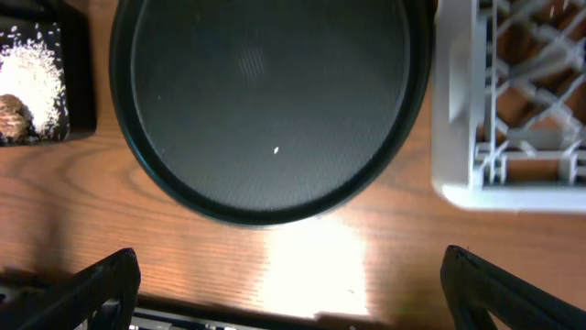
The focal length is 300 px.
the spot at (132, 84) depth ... 14.7 inches
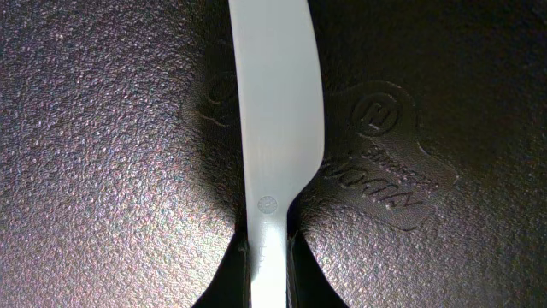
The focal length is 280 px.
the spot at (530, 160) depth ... 3.3 inches
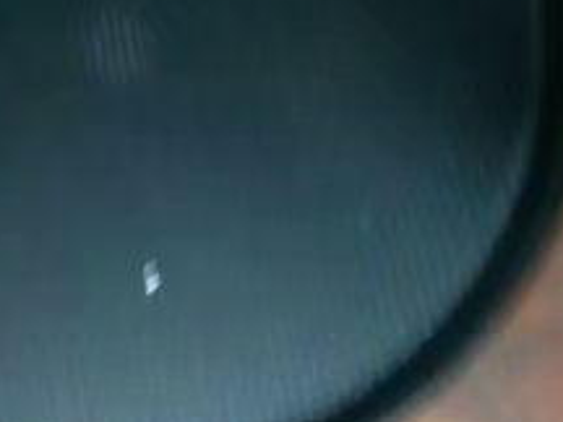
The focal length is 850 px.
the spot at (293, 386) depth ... 12.3 inches
